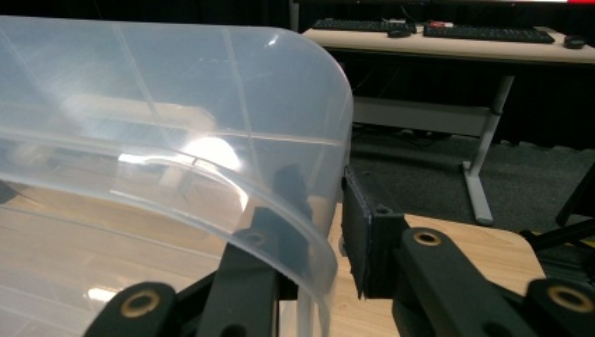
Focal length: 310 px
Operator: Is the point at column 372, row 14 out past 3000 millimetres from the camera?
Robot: no
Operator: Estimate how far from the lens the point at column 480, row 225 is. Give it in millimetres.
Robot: 1371 millimetres
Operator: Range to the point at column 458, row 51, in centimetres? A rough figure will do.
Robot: 95 centimetres
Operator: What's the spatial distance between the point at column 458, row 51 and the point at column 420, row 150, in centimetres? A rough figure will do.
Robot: 104 centimetres
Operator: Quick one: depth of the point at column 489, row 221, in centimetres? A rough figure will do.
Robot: 135 centimetres
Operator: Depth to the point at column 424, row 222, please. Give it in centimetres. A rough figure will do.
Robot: 46 centimetres
